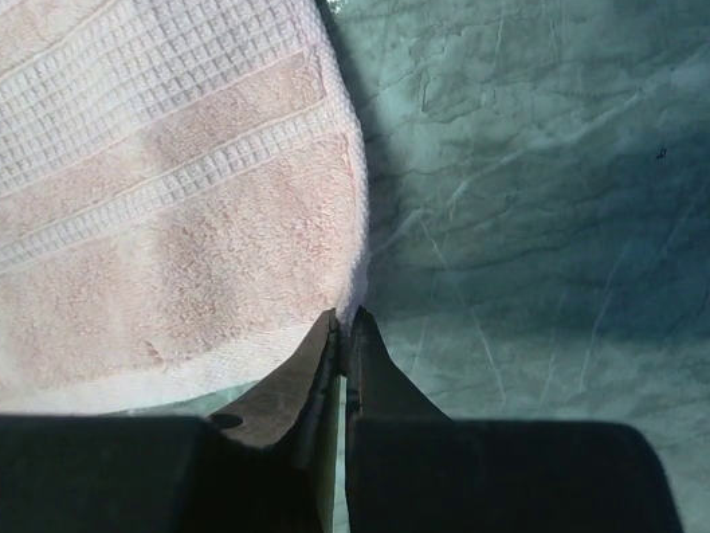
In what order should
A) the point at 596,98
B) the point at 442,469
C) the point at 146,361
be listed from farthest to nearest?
the point at 146,361 > the point at 596,98 > the point at 442,469

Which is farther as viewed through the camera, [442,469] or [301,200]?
[301,200]

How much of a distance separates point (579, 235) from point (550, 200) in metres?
0.013

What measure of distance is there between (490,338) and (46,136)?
143 millimetres

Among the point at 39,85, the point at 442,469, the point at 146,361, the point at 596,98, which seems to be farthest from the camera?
the point at 146,361

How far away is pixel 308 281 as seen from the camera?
15.4 cm

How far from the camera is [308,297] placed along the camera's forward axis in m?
0.157

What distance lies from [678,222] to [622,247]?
15mm

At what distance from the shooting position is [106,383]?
18.7 cm

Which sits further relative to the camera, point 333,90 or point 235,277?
point 235,277

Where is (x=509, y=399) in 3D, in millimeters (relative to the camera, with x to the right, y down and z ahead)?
(49, 42, 166)

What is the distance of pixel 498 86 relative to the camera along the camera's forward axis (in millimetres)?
129

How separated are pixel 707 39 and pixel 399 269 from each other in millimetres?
94

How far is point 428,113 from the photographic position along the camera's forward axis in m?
0.135

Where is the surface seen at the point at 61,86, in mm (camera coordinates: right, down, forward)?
(-81, -50, 145)

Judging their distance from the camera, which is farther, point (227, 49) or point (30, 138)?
point (30, 138)

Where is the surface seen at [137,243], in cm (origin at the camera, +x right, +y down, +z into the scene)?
(-6.6, -0.7, 16.1)

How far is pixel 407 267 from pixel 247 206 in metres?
0.049

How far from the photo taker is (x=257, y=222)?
0.150 meters

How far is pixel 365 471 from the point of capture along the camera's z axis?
0.104 feet

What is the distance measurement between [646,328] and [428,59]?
9.6 centimetres

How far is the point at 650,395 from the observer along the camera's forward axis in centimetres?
15.6

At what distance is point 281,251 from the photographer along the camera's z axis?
0.501 ft
